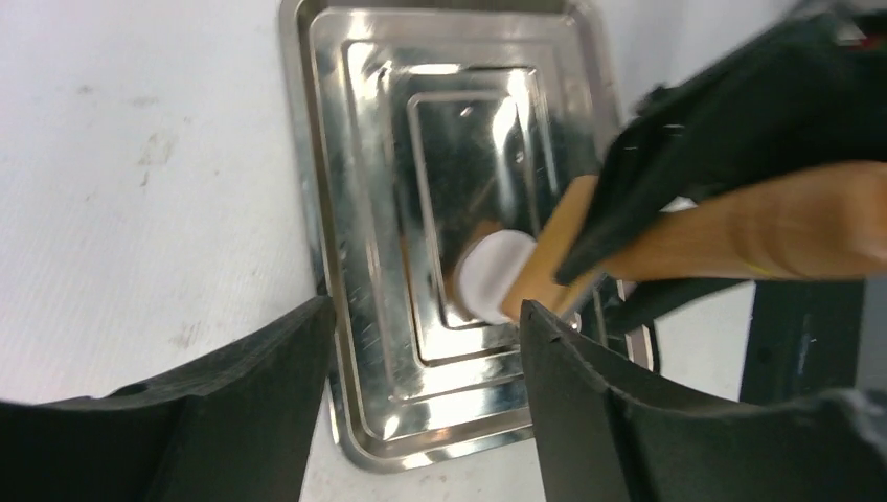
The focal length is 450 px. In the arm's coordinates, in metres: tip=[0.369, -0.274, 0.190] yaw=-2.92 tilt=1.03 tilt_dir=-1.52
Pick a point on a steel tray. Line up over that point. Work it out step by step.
Steel tray: pixel (314, 209)
Spot straight below the gripper: (368, 310)
Error right in the image ~ -0.040 m
Error up in the image ~ 0.068 m
Image right, in the arm's axes = (cos(yaw), sin(yaw)) = (cos(-2.92), sin(-2.92)) = (-0.976, -0.220)
Image up, in the arm's axes = (-sin(yaw), cos(yaw)) = (0.220, -0.976)
Move = error right * image right + error up * image up = -0.040 * (-0.976, -0.220) + 0.068 * (0.220, -0.976) = (0.054, -0.058) m
Goal = tip + move = (0.369, -0.274) + (0.054, -0.058) = (0.423, -0.332) m
Length of the move = sqrt(0.054**2 + (-0.058)**2) = 0.079 m
Lined up before moving (within 0.02 m)? 0.079 >= 0.02, so no
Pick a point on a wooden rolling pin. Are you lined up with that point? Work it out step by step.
Wooden rolling pin: pixel (753, 225)
Spot straight below the gripper: (368, 310)
Error right in the image ~ 0.087 m
Error up in the image ~ 0.025 m
Image right, in the arm's axes = (cos(yaw), sin(yaw)) = (cos(-2.92), sin(-2.92)) = (-0.976, -0.220)
Image up, in the arm's axes = (-sin(yaw), cos(yaw)) = (0.220, -0.976)
Move = error right * image right + error up * image up = 0.087 * (-0.976, -0.220) + 0.025 * (0.220, -0.976) = (-0.079, -0.044) m
Goal = tip + move = (0.369, -0.274) + (-0.079, -0.044) = (0.290, -0.318) m
Length of the move = sqrt((-0.079)**2 + (-0.044)**2) = 0.090 m
Lined up (within 0.02 m)? 0.090 >= 0.02, so no
